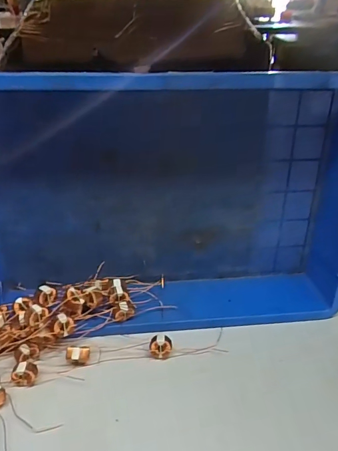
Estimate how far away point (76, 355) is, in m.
0.412
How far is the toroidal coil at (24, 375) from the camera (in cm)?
39.9
